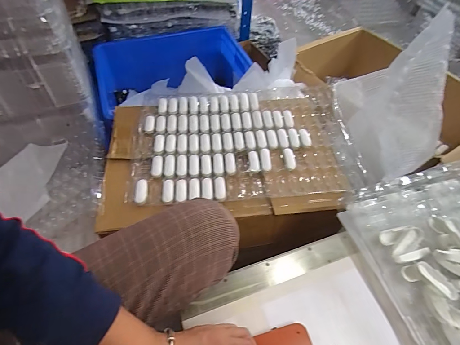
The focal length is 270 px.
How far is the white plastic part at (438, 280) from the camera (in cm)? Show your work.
Endpoints: (418, 262), (458, 297)
True span ≈ 8.2 cm
Span in pixels = √((458 - 418)² + (297 - 262)²) = 53 px
Depth = focal length × true span / span in pixels = 270 × 8.2 / 53 = 41.8 cm
